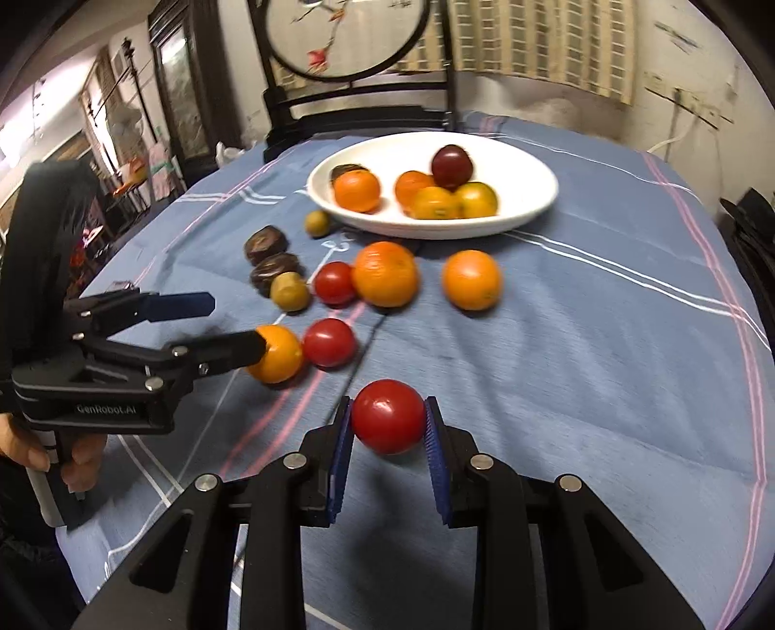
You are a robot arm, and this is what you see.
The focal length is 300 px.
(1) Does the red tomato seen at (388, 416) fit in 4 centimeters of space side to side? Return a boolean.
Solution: True
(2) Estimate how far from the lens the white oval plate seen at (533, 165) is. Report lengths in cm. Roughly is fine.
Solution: 27 centimeters from the camera.
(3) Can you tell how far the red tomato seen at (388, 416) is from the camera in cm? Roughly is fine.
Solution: About 10 centimeters from the camera.
